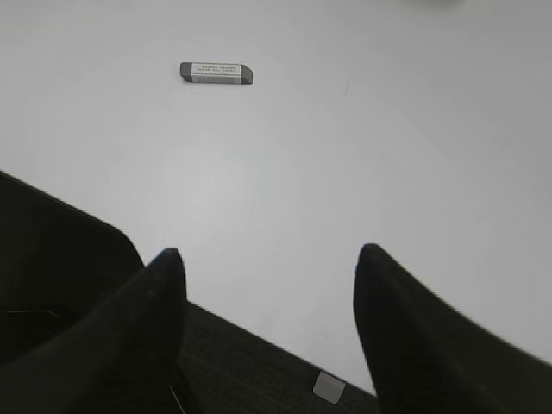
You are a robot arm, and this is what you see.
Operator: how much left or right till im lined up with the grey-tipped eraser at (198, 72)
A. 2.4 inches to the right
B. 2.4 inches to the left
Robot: B.
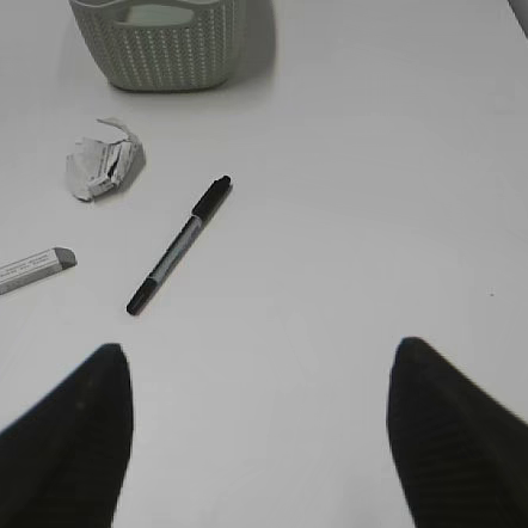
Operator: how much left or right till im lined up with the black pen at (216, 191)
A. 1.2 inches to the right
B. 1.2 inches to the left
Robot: B.
